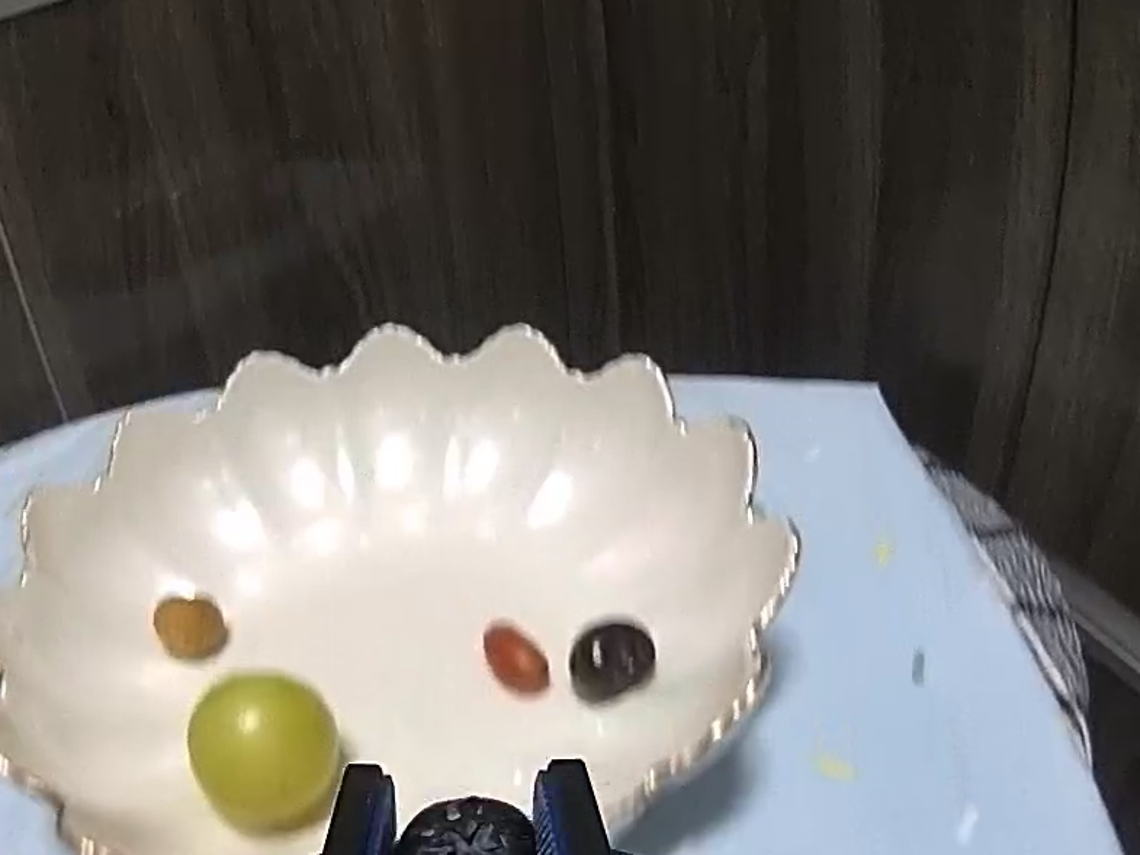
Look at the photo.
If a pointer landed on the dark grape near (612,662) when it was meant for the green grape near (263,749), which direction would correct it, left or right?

Left.

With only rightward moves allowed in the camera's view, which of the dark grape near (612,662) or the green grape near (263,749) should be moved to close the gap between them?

The green grape.

